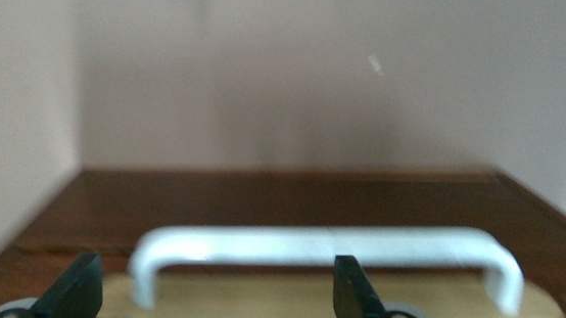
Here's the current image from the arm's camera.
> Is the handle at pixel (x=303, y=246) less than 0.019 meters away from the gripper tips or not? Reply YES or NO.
NO
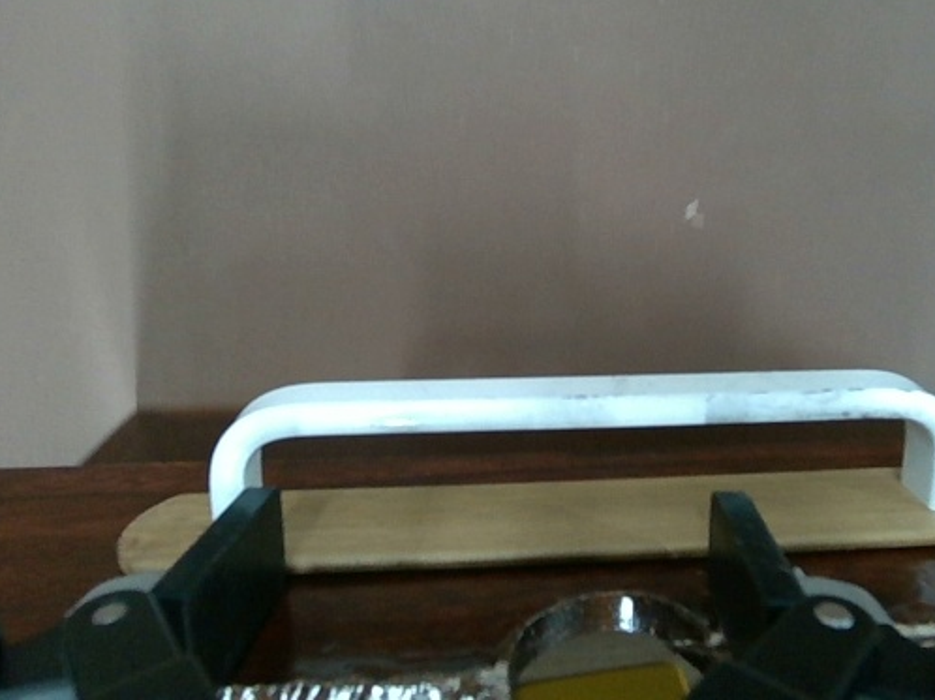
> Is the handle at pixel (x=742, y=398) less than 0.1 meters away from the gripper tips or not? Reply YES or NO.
YES
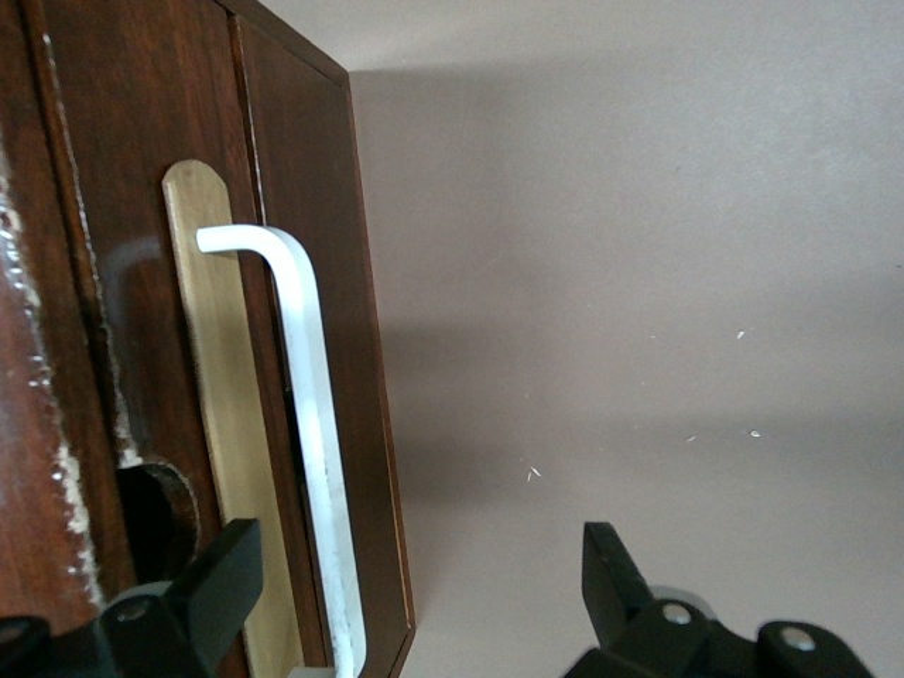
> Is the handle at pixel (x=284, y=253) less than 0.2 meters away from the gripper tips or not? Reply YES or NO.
YES
